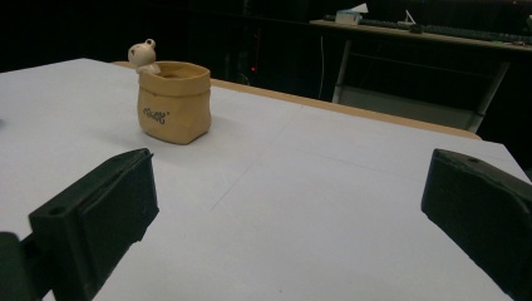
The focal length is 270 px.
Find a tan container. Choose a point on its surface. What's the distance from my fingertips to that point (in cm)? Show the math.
Where the fingertips would meet: at (286, 166), depth ≈ 11.2 cm
Tan container: at (175, 90), depth ≈ 28.0 cm
Ahead = object depth - fingertip depth = 28.0 - 11.2 = 16.8 cm
Right of the fingertips ≈ -10.2 cm
Down from the fingertips ≈ -6.8 cm
Straight-line distance = sqrt(ahead^2 + right^2 + down^2) = sqrt(16.8^2 + (-10.2)^2 + (-6.8)^2) = 20.8 cm
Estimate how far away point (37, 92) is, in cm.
41.5
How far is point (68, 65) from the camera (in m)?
0.55
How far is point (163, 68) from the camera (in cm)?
32.0
